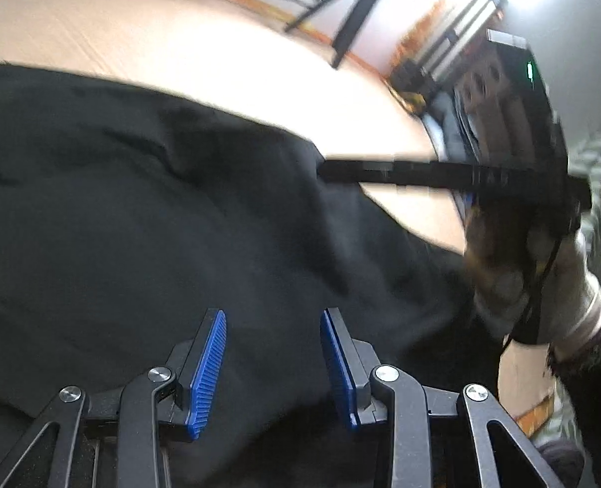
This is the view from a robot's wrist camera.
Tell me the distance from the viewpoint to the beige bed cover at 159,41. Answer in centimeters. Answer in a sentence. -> Measured from the camera, the beige bed cover at 159,41 is 19.9 cm away.
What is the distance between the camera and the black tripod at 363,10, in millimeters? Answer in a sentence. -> The camera is separated from the black tripod at 363,10 by 302 mm.
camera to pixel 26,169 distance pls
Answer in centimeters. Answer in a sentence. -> Pixel 26,169 sits 10.0 cm from the camera.
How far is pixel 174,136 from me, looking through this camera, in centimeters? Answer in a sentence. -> Seen from the camera, pixel 174,136 lies at a depth of 14.5 cm.
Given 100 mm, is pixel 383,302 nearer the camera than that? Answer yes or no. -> No
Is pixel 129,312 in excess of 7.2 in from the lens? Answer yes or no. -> No
